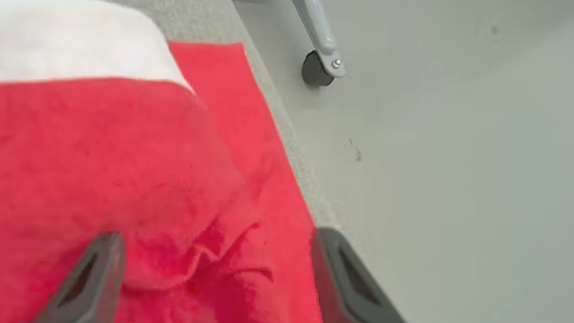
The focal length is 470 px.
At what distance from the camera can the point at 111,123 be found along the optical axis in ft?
0.563

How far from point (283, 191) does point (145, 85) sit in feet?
0.253

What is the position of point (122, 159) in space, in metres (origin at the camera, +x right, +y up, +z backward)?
(-0.060, 0.001, -0.166)

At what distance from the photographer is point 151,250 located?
0.156 metres

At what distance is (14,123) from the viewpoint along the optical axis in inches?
6.09

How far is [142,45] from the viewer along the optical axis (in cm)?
20.1

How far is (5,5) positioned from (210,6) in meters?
0.121

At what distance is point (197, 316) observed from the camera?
0.157 m

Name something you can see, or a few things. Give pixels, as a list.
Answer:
- caster (318,66)

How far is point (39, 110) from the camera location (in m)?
0.162

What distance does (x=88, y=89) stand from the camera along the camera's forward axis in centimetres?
17.6

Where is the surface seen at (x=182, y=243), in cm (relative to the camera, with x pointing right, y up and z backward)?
(-3.7, -2.9, -16.3)

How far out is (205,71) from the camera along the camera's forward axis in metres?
0.228
